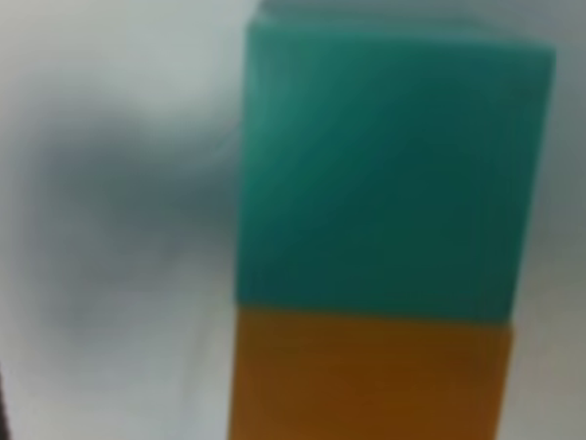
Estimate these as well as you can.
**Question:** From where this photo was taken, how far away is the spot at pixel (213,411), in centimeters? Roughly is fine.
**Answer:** 16 centimeters.

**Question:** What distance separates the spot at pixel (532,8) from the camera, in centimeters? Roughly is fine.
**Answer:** 14 centimeters.

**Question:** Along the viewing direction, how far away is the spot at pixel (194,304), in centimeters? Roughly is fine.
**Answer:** 16 centimeters.

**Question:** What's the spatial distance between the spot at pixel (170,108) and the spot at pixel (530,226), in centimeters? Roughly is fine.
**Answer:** 7 centimeters.

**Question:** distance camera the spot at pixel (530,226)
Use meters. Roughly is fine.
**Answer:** 0.15 meters.

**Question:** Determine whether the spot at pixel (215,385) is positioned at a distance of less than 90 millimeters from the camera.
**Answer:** No.

